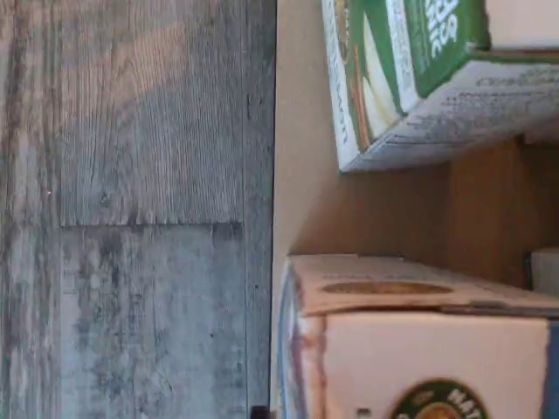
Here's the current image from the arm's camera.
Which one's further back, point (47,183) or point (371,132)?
Point (47,183)
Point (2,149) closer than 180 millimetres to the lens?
No
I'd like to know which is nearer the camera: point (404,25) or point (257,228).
Point (404,25)
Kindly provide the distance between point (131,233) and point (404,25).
293 millimetres
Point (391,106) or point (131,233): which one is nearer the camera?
Point (391,106)
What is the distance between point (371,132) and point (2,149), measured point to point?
309 millimetres
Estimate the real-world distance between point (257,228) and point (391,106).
232 millimetres
